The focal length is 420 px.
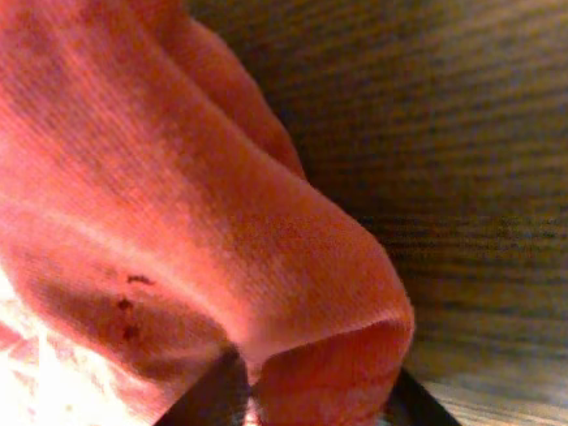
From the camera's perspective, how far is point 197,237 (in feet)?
0.24

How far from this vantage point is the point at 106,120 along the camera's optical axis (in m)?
0.07

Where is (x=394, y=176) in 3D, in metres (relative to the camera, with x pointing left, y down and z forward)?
(-0.020, -0.007, 0.077)

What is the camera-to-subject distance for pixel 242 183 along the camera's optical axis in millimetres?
71

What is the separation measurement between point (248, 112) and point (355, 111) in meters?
0.02

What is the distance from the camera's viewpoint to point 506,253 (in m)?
0.07

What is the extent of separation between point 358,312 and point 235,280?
0.02m

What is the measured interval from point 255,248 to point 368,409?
0.04m

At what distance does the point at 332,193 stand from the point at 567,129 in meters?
0.04

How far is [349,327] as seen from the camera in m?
0.07

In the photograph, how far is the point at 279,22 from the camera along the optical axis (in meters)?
0.08

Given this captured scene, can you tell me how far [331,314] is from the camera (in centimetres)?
7.3

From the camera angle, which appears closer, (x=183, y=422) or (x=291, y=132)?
(x=183, y=422)

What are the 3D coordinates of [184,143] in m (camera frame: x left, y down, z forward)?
(0.016, -0.011, 0.070)

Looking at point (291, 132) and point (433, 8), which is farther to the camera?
point (291, 132)

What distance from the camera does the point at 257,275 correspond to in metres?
0.07

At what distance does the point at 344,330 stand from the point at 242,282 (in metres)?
0.02

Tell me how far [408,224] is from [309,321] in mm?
26

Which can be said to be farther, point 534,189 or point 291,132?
point 291,132

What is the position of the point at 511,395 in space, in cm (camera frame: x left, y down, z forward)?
(-4.4, 3.5, 7.8)

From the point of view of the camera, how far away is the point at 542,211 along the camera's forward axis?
0.208 ft
